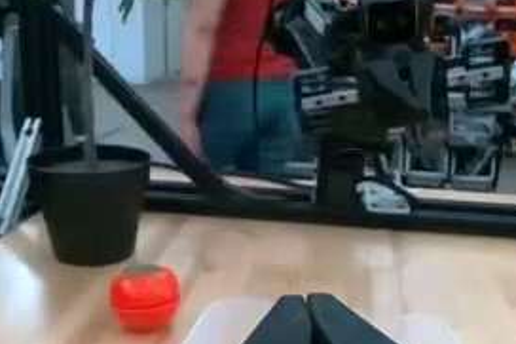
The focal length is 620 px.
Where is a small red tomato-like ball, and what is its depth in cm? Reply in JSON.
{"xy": [147, 293], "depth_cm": 46.4}
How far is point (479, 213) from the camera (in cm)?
73.2
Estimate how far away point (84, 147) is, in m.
0.646
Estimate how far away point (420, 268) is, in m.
0.612
